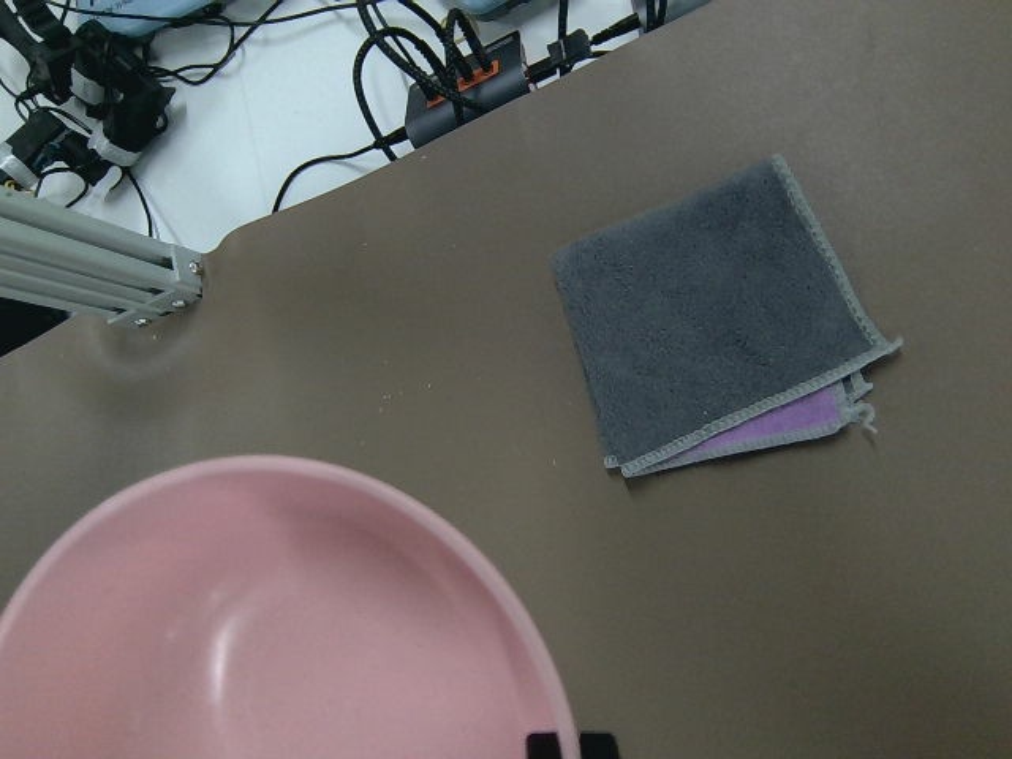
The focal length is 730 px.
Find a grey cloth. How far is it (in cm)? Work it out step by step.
Pixel: (715, 312)
Endpoints: (585, 369), (832, 252)
Apparent size = sqrt((832 - 585)^2 + (369 - 252)^2) = 273 px
True size: about 12.5 cm
Distance from the camera = focal length * true size / apparent size = 730 * 12.5 / 273 = 33.4 cm
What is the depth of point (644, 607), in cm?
35.1
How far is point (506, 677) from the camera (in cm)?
17.6
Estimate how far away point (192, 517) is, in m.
0.181
